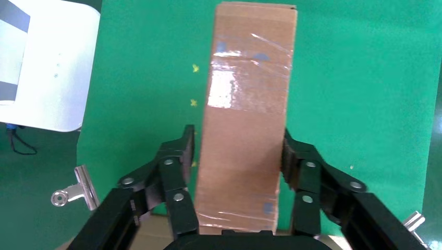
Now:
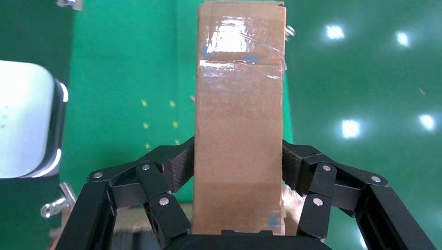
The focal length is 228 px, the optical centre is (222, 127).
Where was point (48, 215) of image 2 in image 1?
[58, 203]
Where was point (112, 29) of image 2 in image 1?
out of view
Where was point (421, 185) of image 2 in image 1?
out of view
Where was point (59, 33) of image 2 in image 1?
out of view
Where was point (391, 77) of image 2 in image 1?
out of view
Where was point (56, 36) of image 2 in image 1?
out of view
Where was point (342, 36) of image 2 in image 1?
out of view
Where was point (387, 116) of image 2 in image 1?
out of view
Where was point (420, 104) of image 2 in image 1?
out of view
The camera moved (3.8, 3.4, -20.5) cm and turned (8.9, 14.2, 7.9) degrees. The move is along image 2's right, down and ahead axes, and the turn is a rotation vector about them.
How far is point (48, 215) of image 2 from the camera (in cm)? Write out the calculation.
Same point in image 1: (58, 203)
Lens distortion: small
Without the rotation = (58, 203) rotated by (-8.9, -14.2, -7.9) degrees = (-51, 308)
Disparity in x = -51 - 48 = -99 px
Pixels from centre = -51 - 222 = -273 px
Depth = (focal length * move right - pixels from centre * move ahead) / disparity = (228 * 3.8 - (-273) * (-20.5)) / (-99) = (866.4 - 5596.5) / (-99) = -4730.1 / (-99) = 47.8 cm
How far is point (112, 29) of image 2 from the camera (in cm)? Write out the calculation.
Same point in image 1: out of view, so can't triangulate
Depth ≈ 58.6 cm
